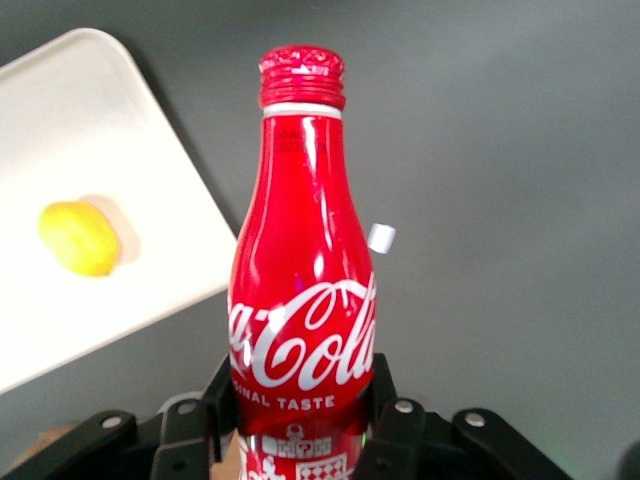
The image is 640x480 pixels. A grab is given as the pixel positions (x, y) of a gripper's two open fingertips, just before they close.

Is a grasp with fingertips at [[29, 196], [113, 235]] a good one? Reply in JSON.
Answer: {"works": false, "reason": "slips"}

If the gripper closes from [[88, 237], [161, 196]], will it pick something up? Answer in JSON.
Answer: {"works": false, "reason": "finger_hits_object"}

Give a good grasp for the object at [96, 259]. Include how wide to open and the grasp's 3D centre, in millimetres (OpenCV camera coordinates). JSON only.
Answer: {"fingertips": [[52, 198], [112, 275]], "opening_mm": 90, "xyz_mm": [-235, -2, 373]}

